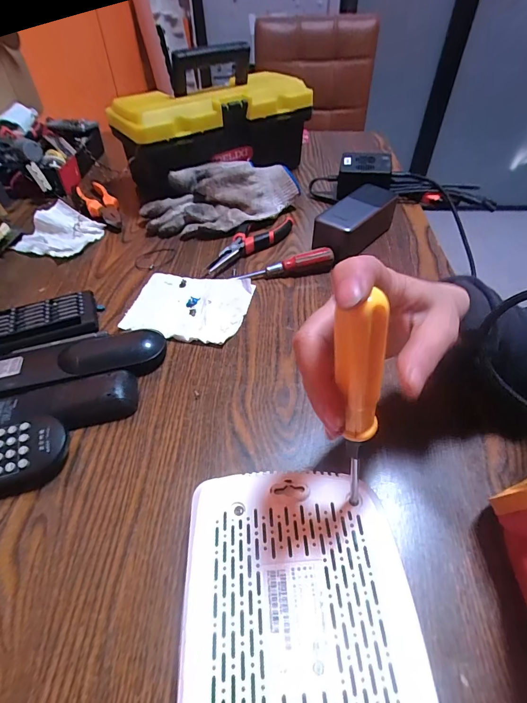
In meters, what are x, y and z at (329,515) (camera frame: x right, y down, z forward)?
(0.042, 0.105, 0.238)

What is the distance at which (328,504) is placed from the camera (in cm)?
24.2

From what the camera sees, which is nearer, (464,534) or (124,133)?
(464,534)

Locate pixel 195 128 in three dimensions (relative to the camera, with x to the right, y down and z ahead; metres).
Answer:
(-0.092, -0.303, 0.508)

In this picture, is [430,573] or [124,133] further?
[124,133]

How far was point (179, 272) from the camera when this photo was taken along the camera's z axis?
0.47m

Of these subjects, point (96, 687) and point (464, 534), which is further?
point (464, 534)

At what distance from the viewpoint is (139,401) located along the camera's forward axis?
338 millimetres

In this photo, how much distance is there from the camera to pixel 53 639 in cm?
22.3

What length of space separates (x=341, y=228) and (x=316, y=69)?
90.1cm

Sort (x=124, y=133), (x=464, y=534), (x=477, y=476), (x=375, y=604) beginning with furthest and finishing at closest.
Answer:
(x=124, y=133) → (x=477, y=476) → (x=464, y=534) → (x=375, y=604)

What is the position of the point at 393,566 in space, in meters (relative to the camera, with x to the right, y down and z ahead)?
(0.076, 0.126, 0.219)

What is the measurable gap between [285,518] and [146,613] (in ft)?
0.34

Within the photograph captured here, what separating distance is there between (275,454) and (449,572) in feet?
0.47

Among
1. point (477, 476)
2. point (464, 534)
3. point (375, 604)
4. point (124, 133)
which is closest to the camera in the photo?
point (375, 604)

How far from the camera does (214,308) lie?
1.369 ft

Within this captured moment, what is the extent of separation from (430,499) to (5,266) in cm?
54.0

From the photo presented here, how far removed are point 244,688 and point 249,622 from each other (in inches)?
1.05

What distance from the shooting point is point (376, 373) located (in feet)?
0.54

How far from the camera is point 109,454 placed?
302 mm

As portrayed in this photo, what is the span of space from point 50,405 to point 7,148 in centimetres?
46.7

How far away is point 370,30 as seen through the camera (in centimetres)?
98.3

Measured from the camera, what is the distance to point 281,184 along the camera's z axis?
544mm
